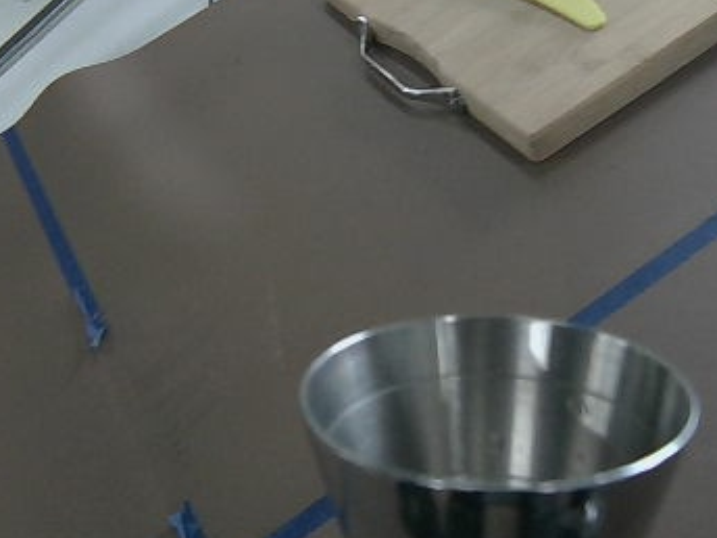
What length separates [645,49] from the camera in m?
0.441

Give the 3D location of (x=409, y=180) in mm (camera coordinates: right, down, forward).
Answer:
(25, -43, 467)

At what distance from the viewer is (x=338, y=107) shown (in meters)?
0.529

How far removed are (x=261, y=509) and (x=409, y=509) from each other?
24.8 cm

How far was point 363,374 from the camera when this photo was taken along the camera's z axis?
169 millimetres

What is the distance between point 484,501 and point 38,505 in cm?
33.0

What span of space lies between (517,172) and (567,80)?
0.165 feet

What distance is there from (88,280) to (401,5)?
228 mm

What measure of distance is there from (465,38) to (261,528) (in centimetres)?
27.0

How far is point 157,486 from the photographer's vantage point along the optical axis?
0.400 m

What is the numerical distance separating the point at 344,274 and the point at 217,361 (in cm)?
6.8

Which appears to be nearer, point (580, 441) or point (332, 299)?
point (580, 441)

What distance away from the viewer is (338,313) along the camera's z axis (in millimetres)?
426

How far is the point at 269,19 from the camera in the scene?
2.042ft

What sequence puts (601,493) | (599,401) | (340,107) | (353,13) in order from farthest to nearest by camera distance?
(353,13) > (340,107) > (599,401) > (601,493)

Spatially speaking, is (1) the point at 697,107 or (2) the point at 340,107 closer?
(1) the point at 697,107

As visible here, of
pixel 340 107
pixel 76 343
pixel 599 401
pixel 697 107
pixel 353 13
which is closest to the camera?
pixel 599 401

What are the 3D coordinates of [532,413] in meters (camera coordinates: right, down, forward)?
(0.031, 0.026, 0.173)

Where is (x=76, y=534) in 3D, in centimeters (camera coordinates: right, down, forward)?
(-11.2, 10.6, 39.9)

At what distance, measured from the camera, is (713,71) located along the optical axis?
43.9cm

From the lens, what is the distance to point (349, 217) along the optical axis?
1.529 feet

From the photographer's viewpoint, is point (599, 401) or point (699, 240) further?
point (699, 240)

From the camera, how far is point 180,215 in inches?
20.34
